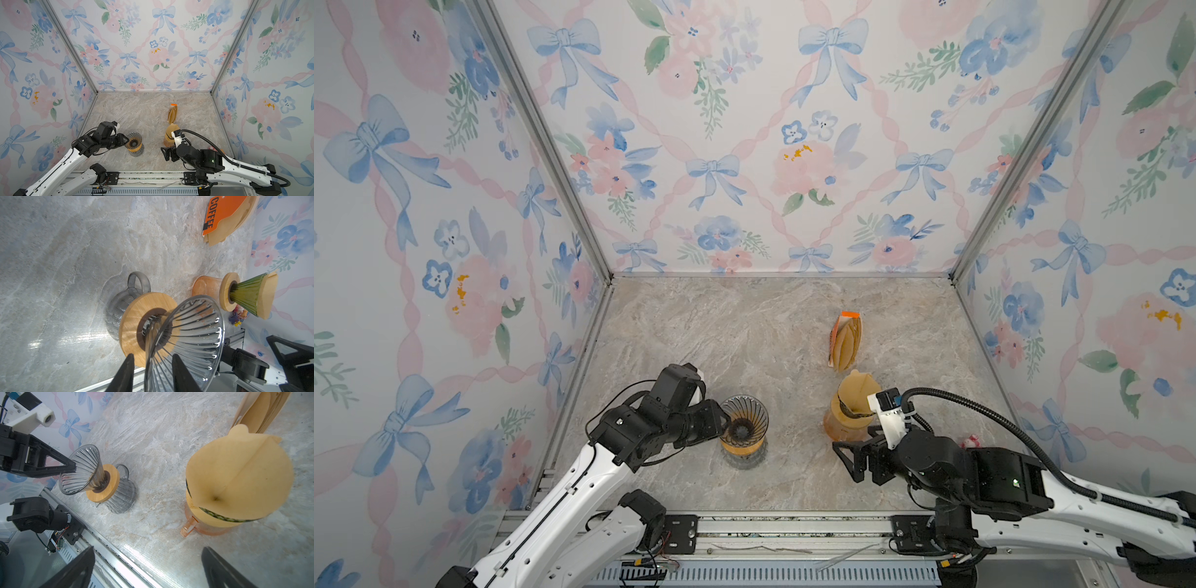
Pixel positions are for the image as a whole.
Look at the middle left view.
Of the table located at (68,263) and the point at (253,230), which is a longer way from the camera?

the point at (253,230)

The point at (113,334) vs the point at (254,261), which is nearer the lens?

the point at (113,334)

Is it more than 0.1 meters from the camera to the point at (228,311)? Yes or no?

yes

